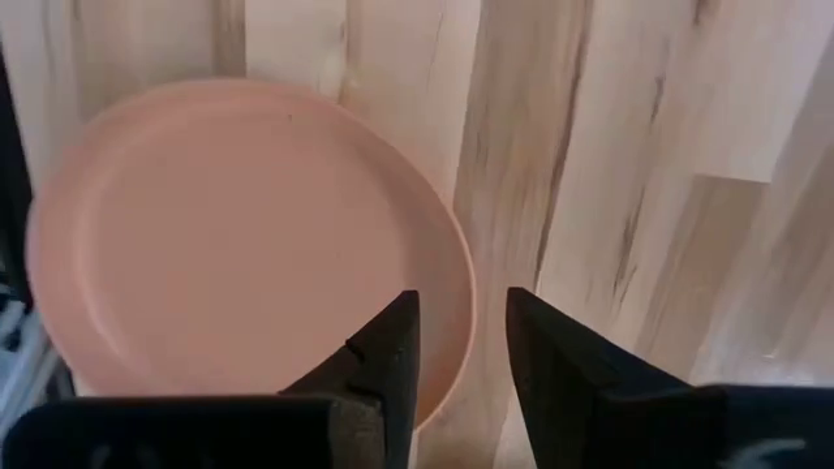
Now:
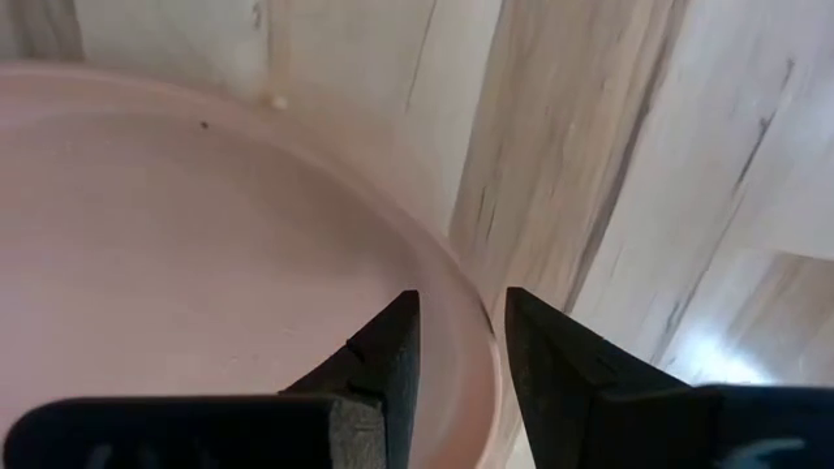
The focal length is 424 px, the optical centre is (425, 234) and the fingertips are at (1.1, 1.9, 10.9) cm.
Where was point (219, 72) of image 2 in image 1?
[316, 74]
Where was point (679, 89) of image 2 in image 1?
[598, 59]
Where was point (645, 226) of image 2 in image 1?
[592, 161]
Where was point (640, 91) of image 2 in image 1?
[572, 66]
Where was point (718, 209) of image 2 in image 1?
[642, 144]
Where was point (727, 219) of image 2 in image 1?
[651, 152]
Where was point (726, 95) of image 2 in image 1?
[629, 63]
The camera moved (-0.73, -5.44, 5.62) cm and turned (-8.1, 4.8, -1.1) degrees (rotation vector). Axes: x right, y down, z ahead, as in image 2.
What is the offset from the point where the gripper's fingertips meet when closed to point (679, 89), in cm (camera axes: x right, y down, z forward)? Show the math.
Same point in image 1: (598, 59)
Lens distortion: small
Without the rotation = (598, 59) rotated by (8.1, -4.8, 1.1) degrees = (572, -6)
Parallax in x = 572 − 679 = -107 px
Pixels from centre = 572 − 425 = 147 px
Depth = (focal length × move right − pixels from centre × move ahead) / parallax = (424 × (-0.73) − 147 × 5.62) / (-107) = (-309.52 − 826.14) / (-107) = -1135.66 / (-107) = 10.6 cm
Right of the camera = (x − centre x) × depth / focal length = (679 − 425) × 10.6 / 424 = 6.4 cm
Down from the camera = (y − centre y) × depth / focal length = (89 − 234) × 10.6 / 424 = -3.6 cm
Offset = (right, down, depth) − fingertips = (6.4, -3.6, 10.6) − (1.1, 1.9, 10.9) = (5.3, -5.5, -0.3) cm
Is that point where the fingertips would close? no
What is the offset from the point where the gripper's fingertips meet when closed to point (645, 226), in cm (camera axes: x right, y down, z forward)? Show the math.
Same point in image 1: (592, 161)
Lens distortion: small
Without the rotation = (592, 161) rotated by (8.1, -4.8, 1.1) degrees = (559, 103)
Parallax in y = 103 − 226 = -123 px
Pixels from centre = 103 − 234 = -131 px
Depth = (focal length × move down − pixels from centre × move ahead) / parallax = (424 × (-5.44) − (-131) × 5.62) / (-123) = (-2306.56 − (-736.22)) / (-123) = -1570.34 / (-123) = 12.8 cm
Right of the camera = (x − centre x) × depth / focal length = (645 − 425) × 12.8 / 424 = 6.6 cm
Down from the camera = (y − centre y) × depth / focal length = (226 − 234) × 12.8 / 424 = -0.2 cm
Offset = (right, down, depth) − fingertips = (6.6, -0.2, 12.8) − (1.1, 1.9, 10.9) = (5.5, -2.1, 1.9) cm
Is that point where the fingertips would close? no
